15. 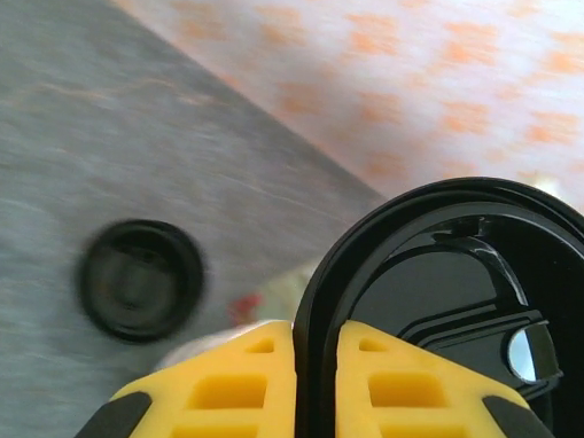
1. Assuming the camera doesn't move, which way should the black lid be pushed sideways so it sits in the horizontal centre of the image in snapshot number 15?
right
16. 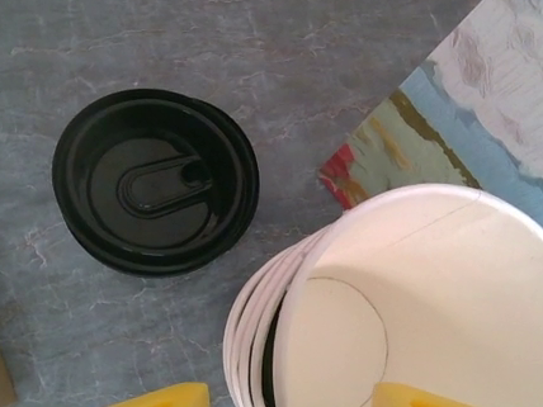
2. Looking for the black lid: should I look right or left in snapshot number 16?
left
